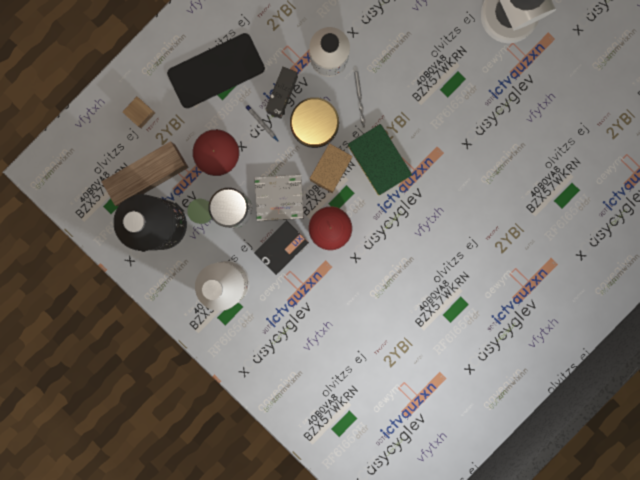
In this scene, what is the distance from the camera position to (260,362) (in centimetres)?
205.2

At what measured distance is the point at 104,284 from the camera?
9.734 ft

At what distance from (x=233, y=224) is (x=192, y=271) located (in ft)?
0.546

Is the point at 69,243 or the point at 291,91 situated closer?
the point at 291,91

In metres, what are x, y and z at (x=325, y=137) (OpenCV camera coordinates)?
(0.009, -0.176, 2.018)

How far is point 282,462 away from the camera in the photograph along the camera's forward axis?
2.967m

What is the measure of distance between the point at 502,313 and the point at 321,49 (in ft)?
1.827

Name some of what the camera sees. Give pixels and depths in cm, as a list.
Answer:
- box (281, 92): 198.6 cm
- cap (199, 211): 202.1 cm

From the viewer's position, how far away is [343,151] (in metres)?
1.962

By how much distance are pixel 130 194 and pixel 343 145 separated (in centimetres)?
37.7

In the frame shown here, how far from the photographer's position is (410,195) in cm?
205.3

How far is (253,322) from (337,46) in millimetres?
503

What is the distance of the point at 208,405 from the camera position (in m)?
2.967

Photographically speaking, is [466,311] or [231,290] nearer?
[231,290]

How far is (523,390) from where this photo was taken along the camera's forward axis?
2052mm

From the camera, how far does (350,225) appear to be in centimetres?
200.2

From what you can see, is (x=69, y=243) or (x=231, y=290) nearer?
(x=231, y=290)

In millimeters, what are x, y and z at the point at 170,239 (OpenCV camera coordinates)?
(-240, -1, 1893)
